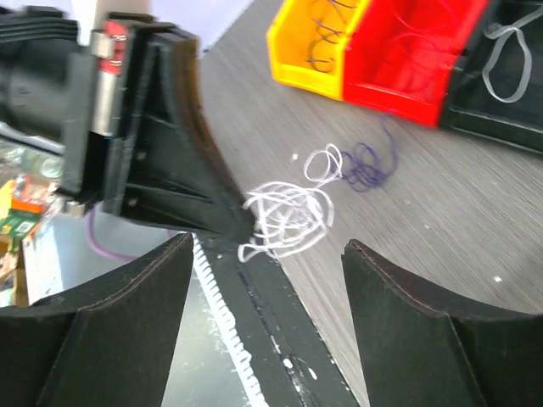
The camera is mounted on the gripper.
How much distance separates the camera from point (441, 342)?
The camera is 63 millimeters from point (441, 342).
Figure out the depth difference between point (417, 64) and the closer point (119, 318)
That's about 326 millimeters.
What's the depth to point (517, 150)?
It's about 331 millimeters away.
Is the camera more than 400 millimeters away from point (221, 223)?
Nope.
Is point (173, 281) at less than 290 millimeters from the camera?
Yep.
